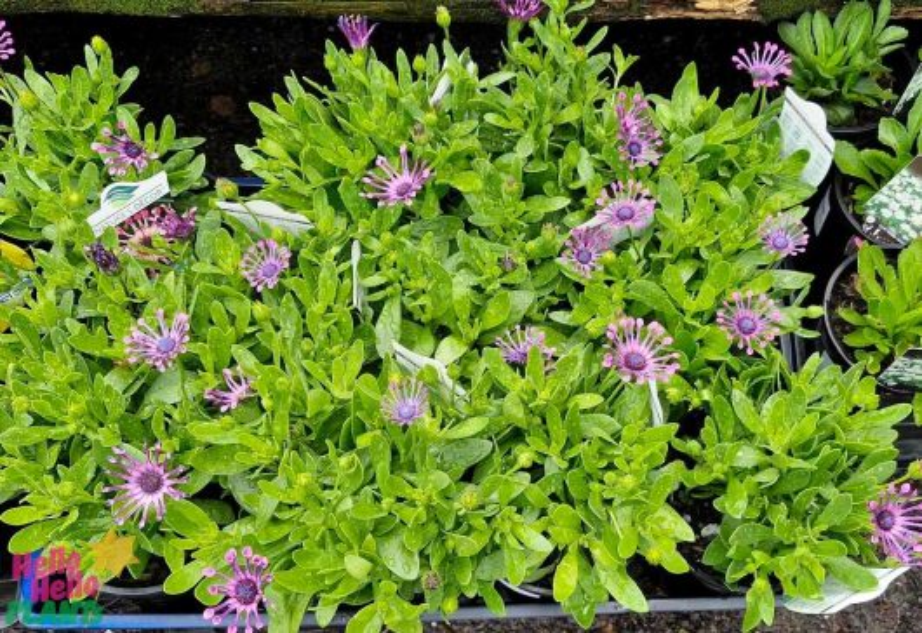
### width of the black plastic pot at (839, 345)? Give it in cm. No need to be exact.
About 11 cm across.

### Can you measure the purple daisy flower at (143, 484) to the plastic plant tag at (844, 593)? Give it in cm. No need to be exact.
~47 cm

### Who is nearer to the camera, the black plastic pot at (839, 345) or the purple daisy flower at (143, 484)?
The purple daisy flower, it seems.

